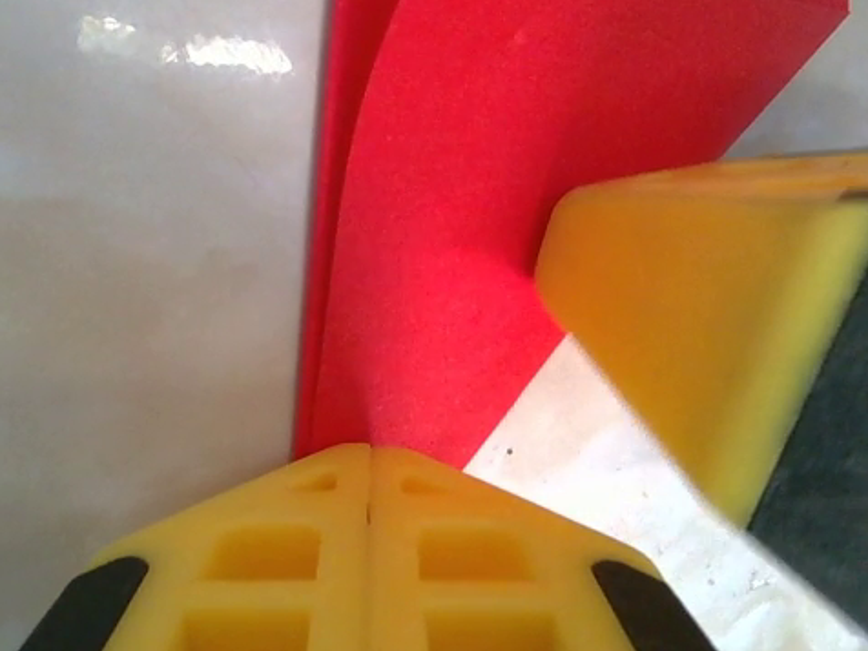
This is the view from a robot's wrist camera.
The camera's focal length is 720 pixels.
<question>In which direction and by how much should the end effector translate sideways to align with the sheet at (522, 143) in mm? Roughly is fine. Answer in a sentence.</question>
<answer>The left/right displacement of the sheet at (522, 143) relative to the tool tip is 20 mm right.</answer>
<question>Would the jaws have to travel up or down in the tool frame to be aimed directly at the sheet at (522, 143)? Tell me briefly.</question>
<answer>Go up.</answer>
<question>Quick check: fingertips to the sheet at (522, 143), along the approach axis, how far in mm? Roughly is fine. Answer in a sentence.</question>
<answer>The forward offset of the sheet at (522, 143) from the gripper's fingertips along the approach axis is 19 mm.</answer>
